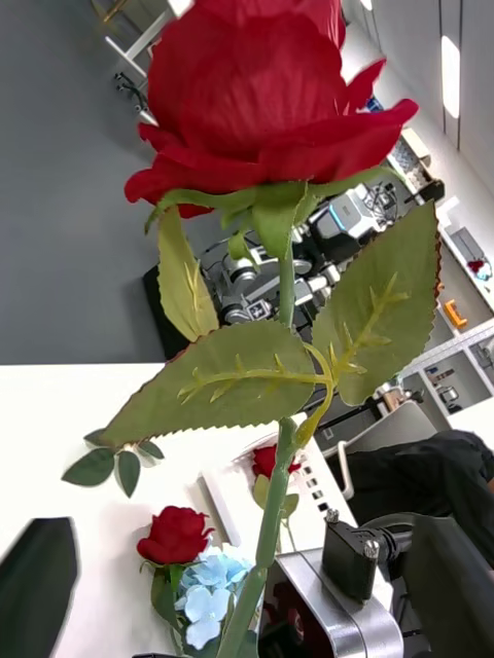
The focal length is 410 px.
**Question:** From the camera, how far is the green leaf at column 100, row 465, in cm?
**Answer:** Somewhere near 49.3 cm.

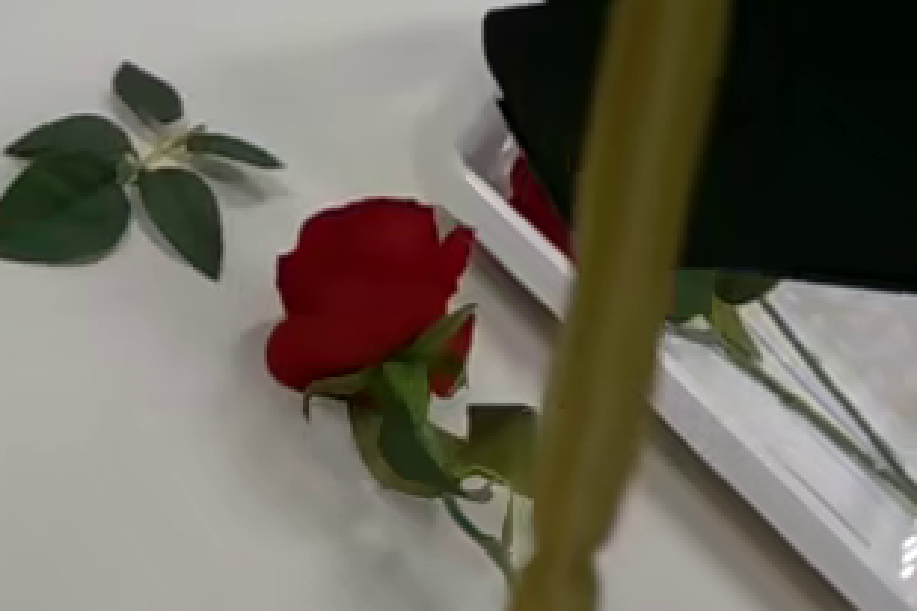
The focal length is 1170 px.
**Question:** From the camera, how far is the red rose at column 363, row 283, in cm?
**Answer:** Somewhere near 41.4 cm.

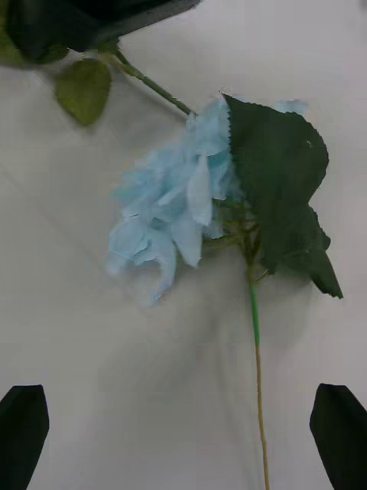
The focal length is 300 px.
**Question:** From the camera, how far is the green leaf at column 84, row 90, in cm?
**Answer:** Somewhere near 19.5 cm.

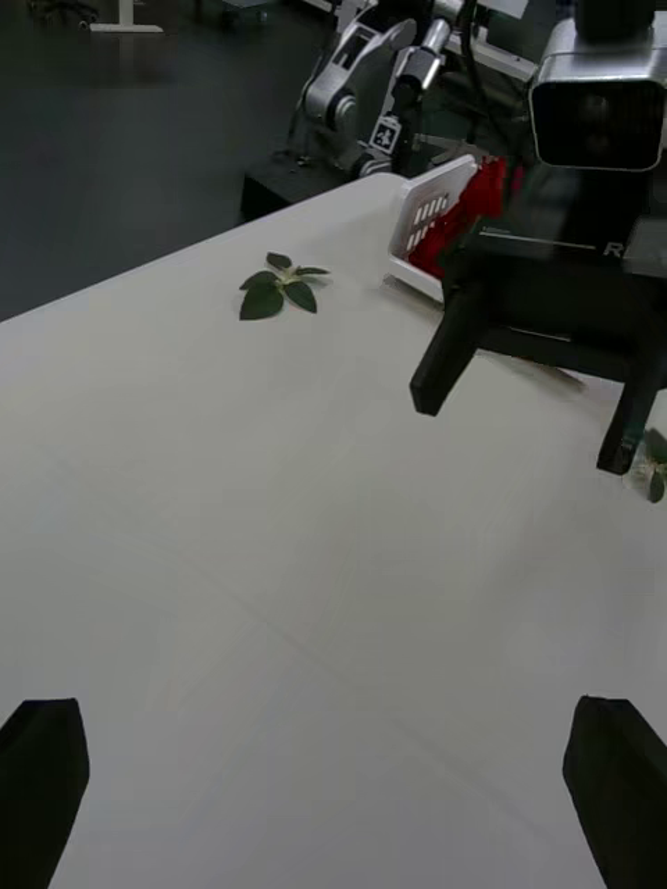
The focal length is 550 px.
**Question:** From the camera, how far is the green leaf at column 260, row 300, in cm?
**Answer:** Somewhere near 64.1 cm.

